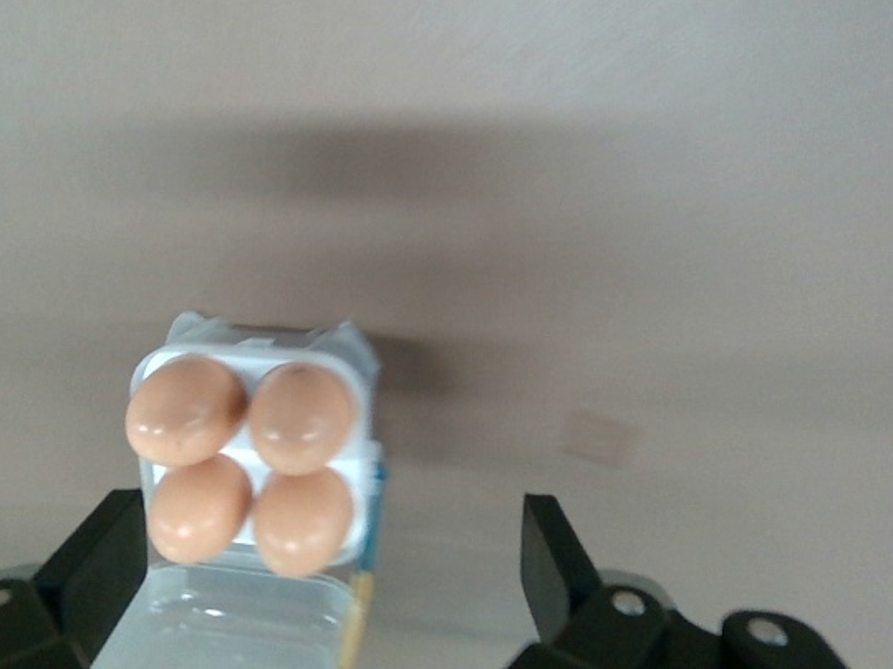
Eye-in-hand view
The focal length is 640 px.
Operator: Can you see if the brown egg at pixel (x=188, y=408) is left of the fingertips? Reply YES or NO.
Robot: YES
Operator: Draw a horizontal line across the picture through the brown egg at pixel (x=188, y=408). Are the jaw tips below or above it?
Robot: below
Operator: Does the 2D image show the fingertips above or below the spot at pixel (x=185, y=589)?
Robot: above
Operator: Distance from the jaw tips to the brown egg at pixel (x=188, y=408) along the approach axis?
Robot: 0.082 meters
